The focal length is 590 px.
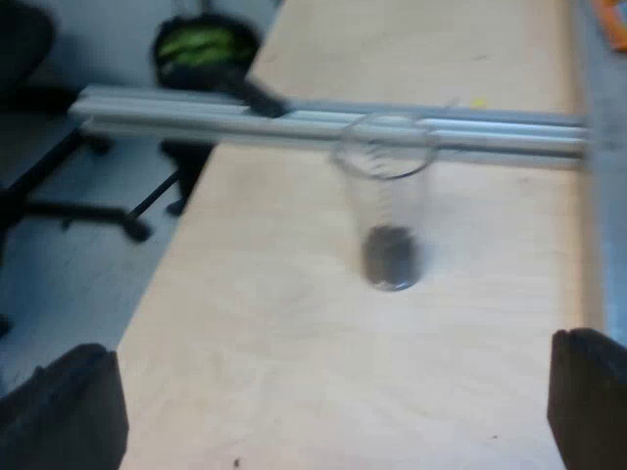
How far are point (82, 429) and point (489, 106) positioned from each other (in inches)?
17.97

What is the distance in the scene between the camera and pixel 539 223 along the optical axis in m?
0.414

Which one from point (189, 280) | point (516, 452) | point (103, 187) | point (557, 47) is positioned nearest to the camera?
point (516, 452)

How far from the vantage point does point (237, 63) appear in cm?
135.0

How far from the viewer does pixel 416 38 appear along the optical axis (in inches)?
22.22

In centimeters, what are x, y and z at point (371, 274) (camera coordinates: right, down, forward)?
(3.3, 1.6, 38.4)

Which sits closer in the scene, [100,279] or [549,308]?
[549,308]

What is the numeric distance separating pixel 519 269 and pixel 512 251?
1.6 cm

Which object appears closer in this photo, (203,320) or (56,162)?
(203,320)

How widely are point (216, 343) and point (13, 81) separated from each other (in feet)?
2.865

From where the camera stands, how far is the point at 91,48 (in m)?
1.535

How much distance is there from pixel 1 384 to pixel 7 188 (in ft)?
1.748

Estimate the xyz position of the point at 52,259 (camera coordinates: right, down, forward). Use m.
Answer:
(-0.647, 0.024, 1.439)

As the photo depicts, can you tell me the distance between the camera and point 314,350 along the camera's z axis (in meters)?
0.370

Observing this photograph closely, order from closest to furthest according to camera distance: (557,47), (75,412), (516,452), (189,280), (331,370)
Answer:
(75,412) → (516,452) → (331,370) → (189,280) → (557,47)

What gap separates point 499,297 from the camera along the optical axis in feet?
1.251

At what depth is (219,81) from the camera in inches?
18.88

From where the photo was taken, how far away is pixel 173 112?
0.480 meters

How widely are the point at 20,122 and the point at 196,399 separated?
1.685 m

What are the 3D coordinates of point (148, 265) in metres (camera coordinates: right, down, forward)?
(-0.407, 0.038, 1.402)

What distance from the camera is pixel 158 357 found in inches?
14.84

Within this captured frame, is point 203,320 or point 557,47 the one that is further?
point 557,47

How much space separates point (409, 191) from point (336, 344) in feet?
0.377
